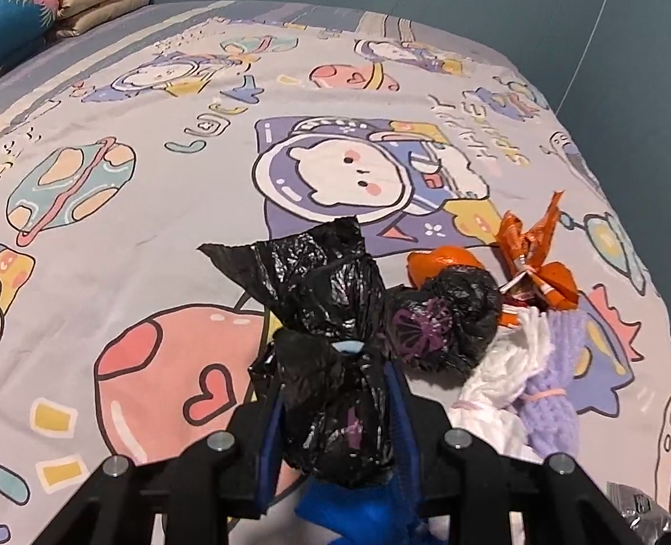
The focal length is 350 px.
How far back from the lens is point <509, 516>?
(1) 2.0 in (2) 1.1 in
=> (1) 2.0 in
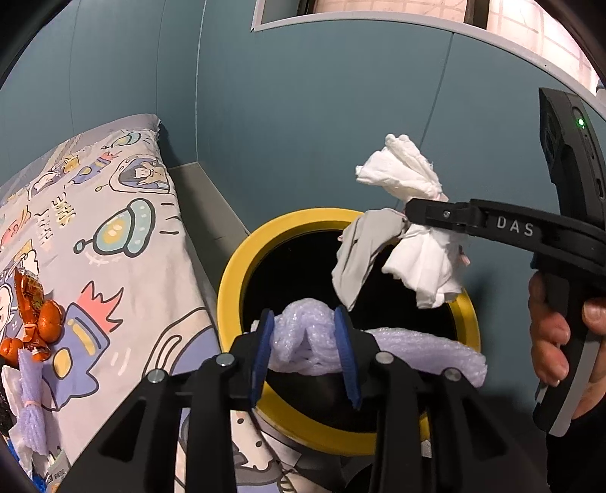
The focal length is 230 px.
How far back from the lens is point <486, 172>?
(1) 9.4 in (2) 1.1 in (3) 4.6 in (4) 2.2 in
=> (1) 9.4 in
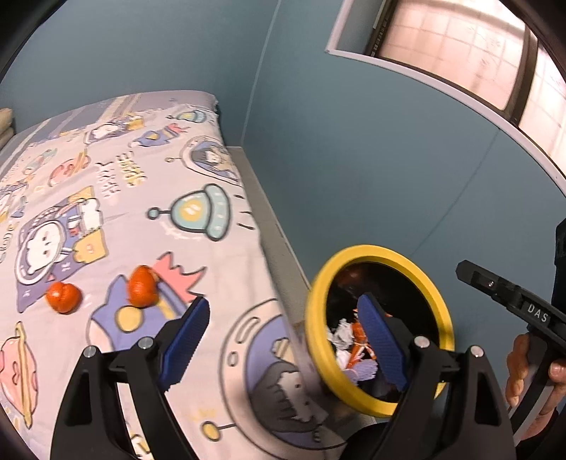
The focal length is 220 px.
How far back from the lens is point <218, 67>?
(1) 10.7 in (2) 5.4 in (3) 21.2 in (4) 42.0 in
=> (4) 42.0 in
